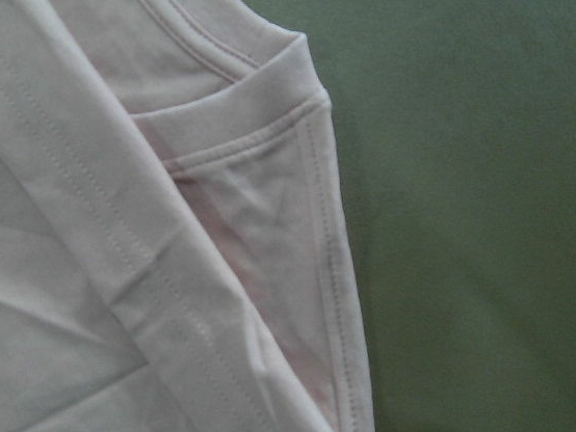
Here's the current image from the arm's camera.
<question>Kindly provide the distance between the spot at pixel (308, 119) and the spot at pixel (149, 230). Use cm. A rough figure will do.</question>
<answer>6 cm</answer>
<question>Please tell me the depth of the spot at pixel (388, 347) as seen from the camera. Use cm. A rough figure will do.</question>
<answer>15 cm</answer>
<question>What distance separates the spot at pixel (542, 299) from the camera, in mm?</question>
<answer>149 mm</answer>
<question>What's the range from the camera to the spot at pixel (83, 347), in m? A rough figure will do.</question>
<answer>0.15 m</answer>
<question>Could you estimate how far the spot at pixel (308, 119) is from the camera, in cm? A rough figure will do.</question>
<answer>15 cm</answer>
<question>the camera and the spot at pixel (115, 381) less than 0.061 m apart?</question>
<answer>no</answer>
